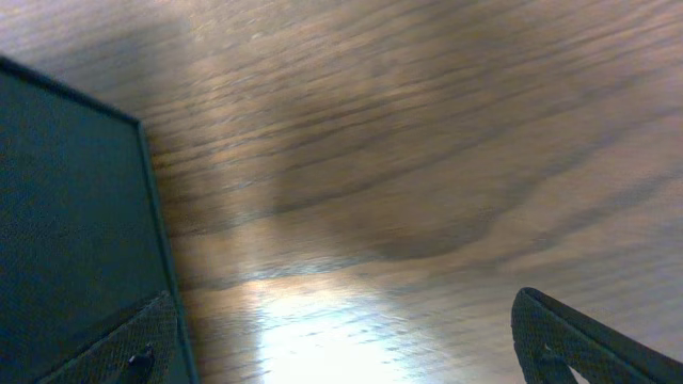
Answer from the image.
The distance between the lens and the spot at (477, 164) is 0.151 meters.
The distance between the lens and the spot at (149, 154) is 0.166 meters.
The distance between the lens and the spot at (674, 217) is 0.141 meters.
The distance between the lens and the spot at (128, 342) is 0.078 meters.
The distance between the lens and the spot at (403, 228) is 0.151 meters.
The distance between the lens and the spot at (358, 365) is 0.147 meters.
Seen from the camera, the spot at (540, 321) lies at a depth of 0.079 meters.
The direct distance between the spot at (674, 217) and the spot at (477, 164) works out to 0.081 meters.
